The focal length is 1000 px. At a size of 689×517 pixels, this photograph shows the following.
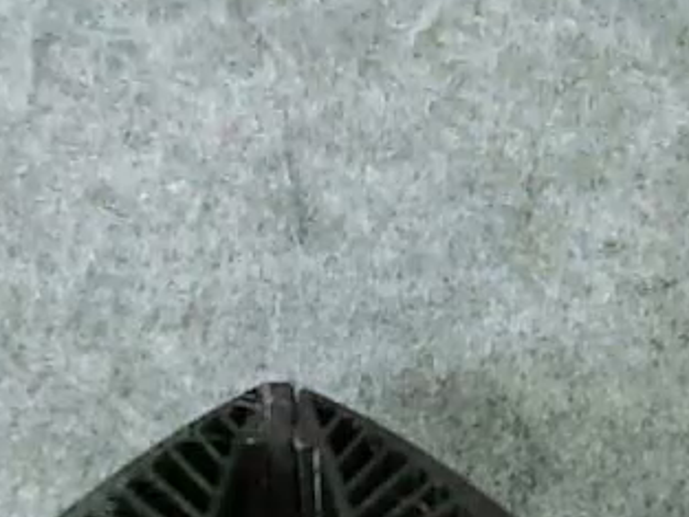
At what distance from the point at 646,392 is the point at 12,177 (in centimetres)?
10.8

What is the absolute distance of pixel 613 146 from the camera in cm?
16.3

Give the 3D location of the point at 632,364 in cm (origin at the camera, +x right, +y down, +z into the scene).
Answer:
(4.3, 1.6, 15.1)

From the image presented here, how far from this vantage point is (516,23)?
0.564 ft

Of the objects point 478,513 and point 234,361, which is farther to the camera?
point 234,361

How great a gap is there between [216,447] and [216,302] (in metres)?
0.05

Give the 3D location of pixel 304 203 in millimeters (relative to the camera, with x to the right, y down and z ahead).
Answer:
(-6, -9, 164)

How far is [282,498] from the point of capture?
11.7cm

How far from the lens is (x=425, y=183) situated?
164 millimetres

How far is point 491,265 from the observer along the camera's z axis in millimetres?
158

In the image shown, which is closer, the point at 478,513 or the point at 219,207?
the point at 478,513

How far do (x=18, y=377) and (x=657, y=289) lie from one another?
0.330ft

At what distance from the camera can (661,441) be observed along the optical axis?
14.7 cm

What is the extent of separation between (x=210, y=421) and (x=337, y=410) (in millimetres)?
15

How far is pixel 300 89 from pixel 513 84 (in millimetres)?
36

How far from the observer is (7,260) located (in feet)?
0.54

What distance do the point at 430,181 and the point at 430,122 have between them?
11 millimetres

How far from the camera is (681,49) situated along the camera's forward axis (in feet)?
0.55

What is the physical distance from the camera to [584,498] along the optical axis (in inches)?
5.74

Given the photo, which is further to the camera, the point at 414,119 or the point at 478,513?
the point at 414,119

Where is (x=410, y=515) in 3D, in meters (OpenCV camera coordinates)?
(0.007, 0.026, 0.101)
